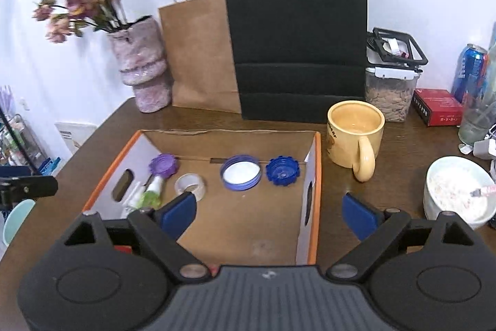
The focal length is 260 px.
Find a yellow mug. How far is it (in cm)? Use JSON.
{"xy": [356, 135], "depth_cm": 36.2}
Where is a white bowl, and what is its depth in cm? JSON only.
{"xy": [459, 190], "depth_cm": 28.1}
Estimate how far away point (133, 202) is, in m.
0.36
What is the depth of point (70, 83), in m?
0.81
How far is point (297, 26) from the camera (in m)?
0.41
